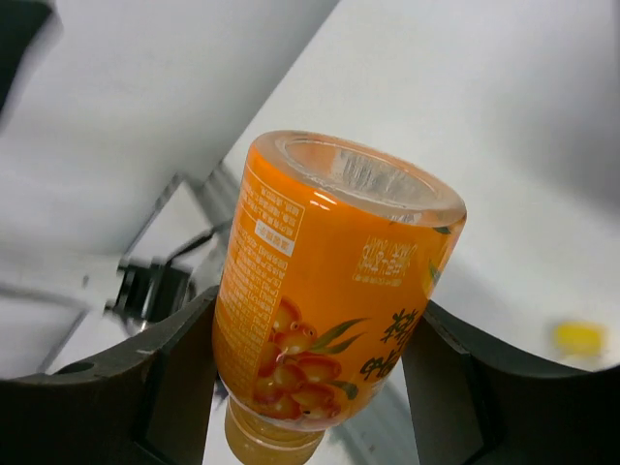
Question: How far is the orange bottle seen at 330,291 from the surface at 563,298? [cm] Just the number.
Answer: 30.6

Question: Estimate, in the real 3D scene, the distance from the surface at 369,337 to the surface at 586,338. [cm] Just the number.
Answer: 26.1

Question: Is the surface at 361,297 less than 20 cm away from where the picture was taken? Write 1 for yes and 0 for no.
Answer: 1

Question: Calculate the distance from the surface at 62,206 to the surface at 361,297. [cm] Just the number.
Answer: 78.6

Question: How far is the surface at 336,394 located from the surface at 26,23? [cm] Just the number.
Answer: 18.1

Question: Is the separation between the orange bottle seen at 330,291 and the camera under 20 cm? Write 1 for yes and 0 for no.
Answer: 1

